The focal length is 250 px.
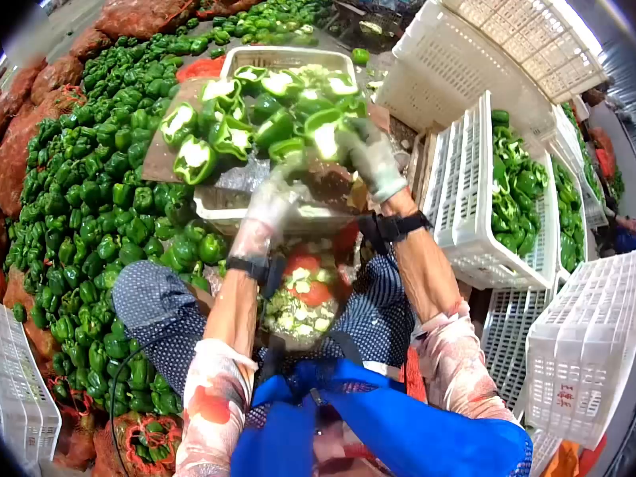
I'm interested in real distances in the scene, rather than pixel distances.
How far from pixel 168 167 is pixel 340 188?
353mm

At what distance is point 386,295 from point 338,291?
248 mm

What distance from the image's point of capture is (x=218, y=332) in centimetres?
27.8

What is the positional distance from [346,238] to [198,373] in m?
0.562

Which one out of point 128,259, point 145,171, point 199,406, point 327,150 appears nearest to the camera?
point 199,406

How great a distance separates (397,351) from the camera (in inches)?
16.80

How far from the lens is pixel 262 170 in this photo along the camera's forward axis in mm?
441

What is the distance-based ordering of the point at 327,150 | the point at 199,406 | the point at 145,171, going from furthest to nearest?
the point at 145,171
the point at 327,150
the point at 199,406

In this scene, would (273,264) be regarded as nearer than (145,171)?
Yes

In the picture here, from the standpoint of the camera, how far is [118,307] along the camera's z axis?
25.5 cm

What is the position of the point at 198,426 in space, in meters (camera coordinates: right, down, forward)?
(-0.126, 0.194, 0.175)

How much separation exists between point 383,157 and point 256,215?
19.2 cm

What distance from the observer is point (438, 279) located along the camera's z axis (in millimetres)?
291

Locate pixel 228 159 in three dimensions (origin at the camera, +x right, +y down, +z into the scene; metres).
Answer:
(-0.171, -0.150, 0.428)

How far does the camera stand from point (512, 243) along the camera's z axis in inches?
19.66

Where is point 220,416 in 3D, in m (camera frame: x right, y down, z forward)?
(-0.107, 0.190, 0.196)

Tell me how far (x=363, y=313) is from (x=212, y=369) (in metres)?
0.315

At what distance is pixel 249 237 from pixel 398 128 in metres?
0.878

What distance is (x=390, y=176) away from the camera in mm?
299

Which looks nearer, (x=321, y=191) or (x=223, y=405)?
(x=223, y=405)

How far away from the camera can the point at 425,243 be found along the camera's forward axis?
0.300m

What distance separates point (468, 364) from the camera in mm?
210

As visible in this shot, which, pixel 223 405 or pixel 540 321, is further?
pixel 540 321
